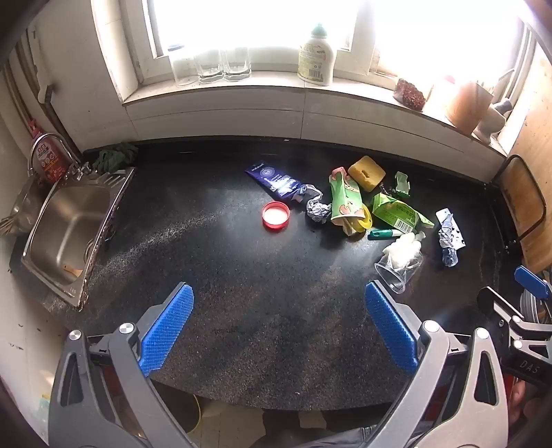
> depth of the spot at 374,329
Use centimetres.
The depth of the spot at 374,329 is 29.6cm.
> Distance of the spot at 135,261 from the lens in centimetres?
The spot at 135,261 appears at a camera distance of 35.0cm.
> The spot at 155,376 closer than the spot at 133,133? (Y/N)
Y.
